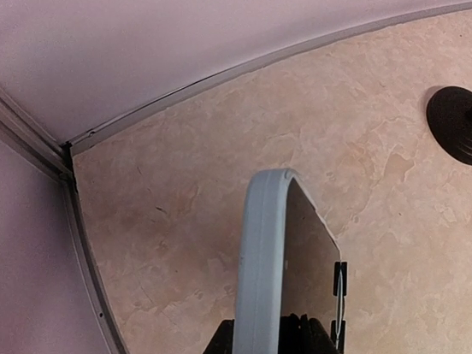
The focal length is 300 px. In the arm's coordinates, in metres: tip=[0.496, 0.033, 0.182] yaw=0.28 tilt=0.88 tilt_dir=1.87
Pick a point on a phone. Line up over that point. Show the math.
Phone: at (263, 268)
Where the gripper would land: (269, 331)
Error right in the image ≈ 0.001 m
Error up in the image ≈ 0.017 m
Image right, in the arm's axes = (cos(yaw), sin(yaw)) = (cos(0.28), sin(0.28)) = (0.961, 0.276)
Image up, in the arm's axes = (-sin(yaw), cos(yaw)) = (-0.276, 0.961)
Move = error right × image right + error up × image up = 0.001 × (0.961, 0.276) + 0.017 × (-0.276, 0.961) = (-0.004, 0.017) m
Goal = tip + move = (0.496, 0.033) + (-0.004, 0.017) = (0.492, 0.050) m
Distance to move = √((-0.004)² + 0.017²) = 0.017 m
Lined up before the move (within 0.02 m)? 0.017 < 0.02, so yes
